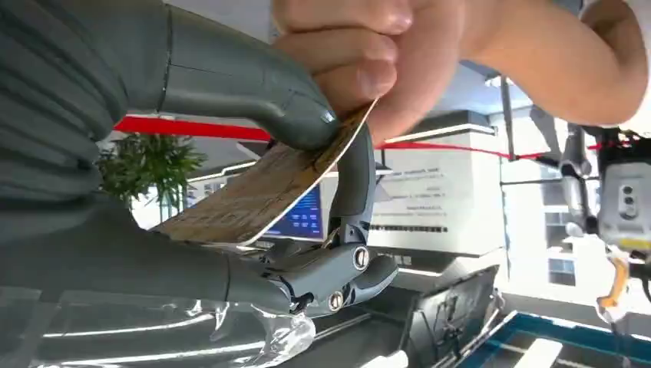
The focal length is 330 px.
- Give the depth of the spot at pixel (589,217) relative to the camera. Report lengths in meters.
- 1.579 m
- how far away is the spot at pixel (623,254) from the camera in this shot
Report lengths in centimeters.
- 136.2 cm
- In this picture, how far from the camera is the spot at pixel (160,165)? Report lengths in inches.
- 102.5 in
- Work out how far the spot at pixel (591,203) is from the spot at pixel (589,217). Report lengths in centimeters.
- 6.8 cm
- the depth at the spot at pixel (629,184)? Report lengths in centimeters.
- 132.3 cm
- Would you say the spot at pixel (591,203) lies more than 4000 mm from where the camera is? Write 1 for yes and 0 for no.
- 0
